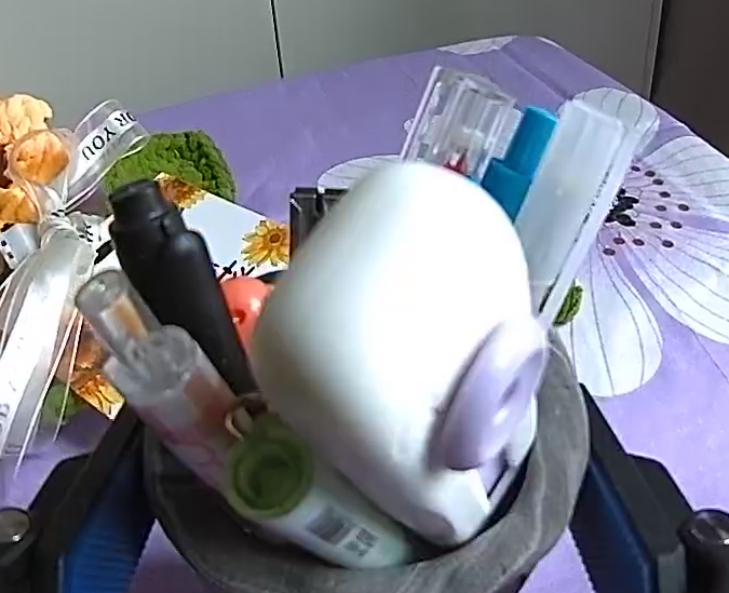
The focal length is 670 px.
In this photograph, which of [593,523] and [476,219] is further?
[593,523]

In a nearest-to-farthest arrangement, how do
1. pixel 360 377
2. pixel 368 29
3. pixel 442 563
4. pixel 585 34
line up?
1. pixel 360 377
2. pixel 442 563
3. pixel 368 29
4. pixel 585 34

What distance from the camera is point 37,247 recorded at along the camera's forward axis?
0.250m

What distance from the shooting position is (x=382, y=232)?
0.063 metres

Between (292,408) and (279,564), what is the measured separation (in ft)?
0.097

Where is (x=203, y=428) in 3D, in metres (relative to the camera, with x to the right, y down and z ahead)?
(-0.018, 0.015, 0.072)

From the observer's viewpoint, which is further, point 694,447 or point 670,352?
point 670,352

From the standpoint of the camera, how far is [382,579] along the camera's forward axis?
8.0 cm

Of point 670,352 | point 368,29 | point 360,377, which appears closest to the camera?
point 360,377

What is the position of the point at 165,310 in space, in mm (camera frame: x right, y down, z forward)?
(-24, 2, 77)

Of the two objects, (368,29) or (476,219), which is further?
(368,29)

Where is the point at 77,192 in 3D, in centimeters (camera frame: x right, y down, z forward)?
(-13.2, -4.5, 28.1)

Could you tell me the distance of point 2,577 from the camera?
0.067 meters

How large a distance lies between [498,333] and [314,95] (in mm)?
389

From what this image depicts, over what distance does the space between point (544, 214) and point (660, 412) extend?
0.168m

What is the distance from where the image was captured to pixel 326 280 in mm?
62

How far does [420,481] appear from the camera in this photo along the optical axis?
6.7 cm

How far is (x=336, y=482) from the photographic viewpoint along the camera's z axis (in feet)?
0.224

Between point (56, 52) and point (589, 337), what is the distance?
1.769 ft

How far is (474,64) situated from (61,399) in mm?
361

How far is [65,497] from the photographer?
0.087 metres

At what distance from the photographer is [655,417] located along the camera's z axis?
226mm
